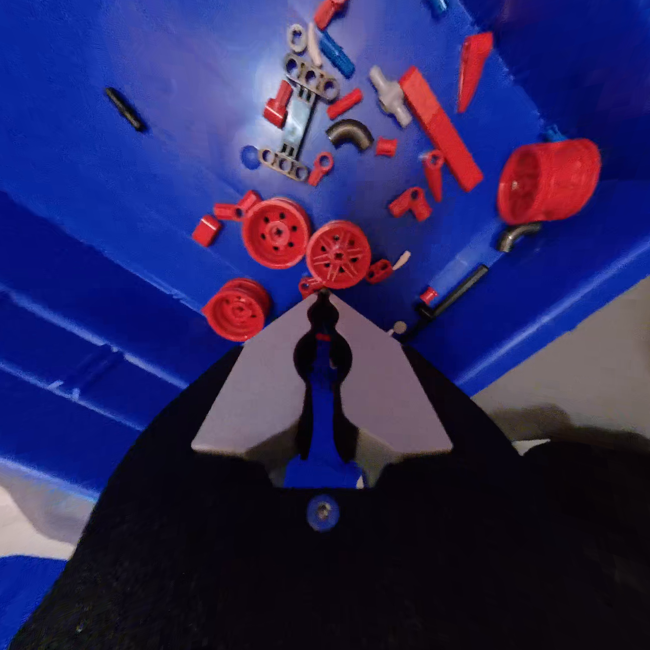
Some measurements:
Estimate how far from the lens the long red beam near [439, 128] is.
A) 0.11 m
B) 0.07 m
A

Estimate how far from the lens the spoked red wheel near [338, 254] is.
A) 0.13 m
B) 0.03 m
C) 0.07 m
A

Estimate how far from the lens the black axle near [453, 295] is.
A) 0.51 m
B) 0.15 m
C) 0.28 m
B

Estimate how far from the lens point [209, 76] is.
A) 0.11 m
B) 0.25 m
A

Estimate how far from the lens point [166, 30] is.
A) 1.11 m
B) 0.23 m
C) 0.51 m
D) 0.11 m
D

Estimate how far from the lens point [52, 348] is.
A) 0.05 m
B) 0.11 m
B

